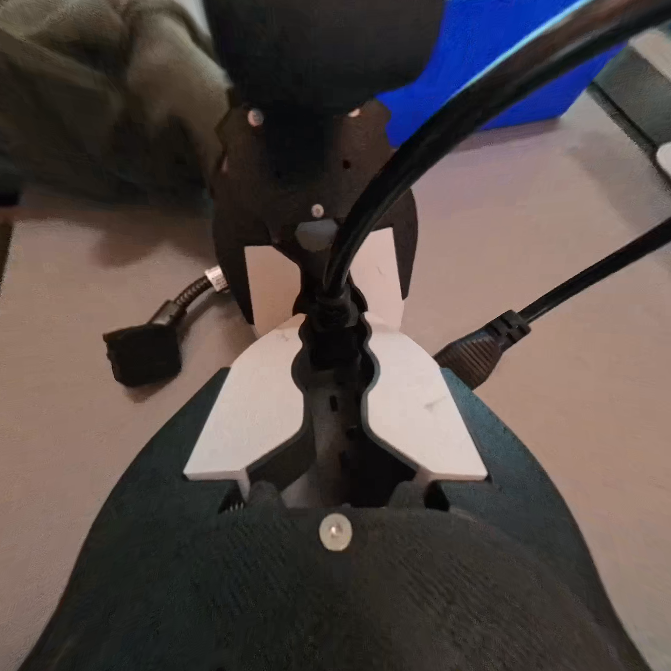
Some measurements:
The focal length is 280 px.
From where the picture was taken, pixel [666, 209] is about 255 millimeters away.
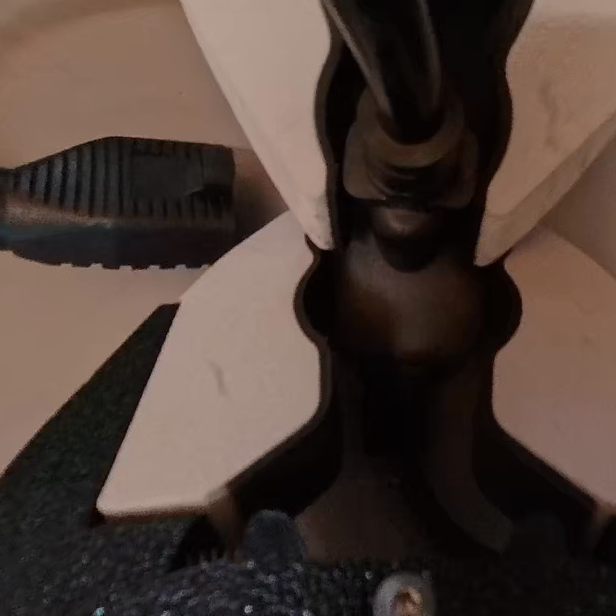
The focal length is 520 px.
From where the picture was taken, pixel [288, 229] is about 114 millimeters away.
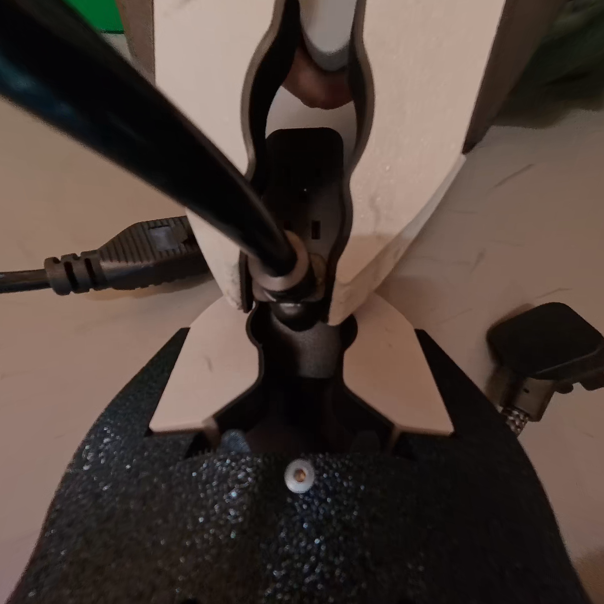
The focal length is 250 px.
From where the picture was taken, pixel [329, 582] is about 37 millimeters away.
